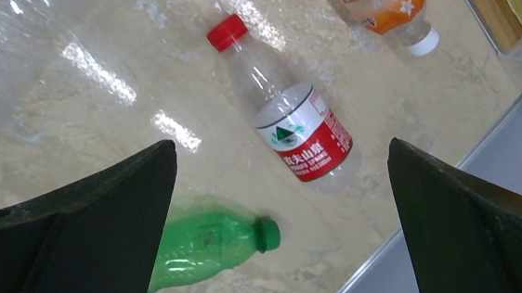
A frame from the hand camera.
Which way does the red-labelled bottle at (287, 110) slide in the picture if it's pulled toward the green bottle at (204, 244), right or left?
Left
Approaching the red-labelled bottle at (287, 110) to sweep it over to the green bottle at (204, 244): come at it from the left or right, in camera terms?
Right
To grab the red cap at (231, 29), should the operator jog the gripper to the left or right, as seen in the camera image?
Left
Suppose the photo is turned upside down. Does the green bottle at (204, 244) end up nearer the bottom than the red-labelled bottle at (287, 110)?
No
